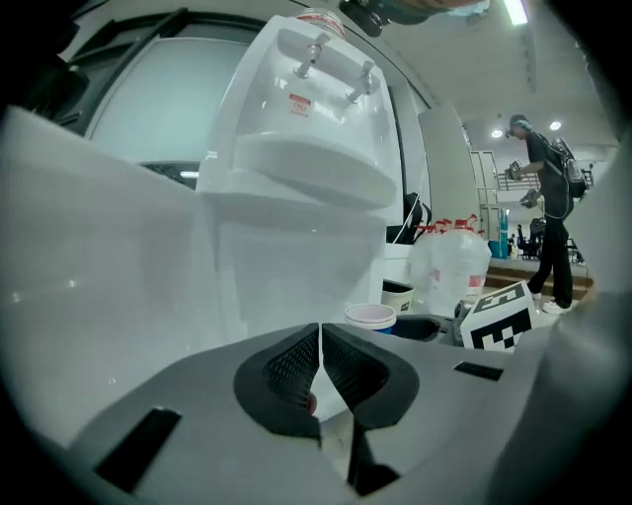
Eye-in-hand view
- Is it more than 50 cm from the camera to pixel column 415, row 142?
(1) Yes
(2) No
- 1
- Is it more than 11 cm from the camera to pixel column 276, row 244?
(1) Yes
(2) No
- 1
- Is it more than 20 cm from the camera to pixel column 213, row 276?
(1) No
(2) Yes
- 1
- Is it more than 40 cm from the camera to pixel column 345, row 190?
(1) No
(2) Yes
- 1
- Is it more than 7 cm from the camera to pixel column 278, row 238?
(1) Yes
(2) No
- 1
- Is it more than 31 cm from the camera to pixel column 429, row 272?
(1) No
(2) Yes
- 2
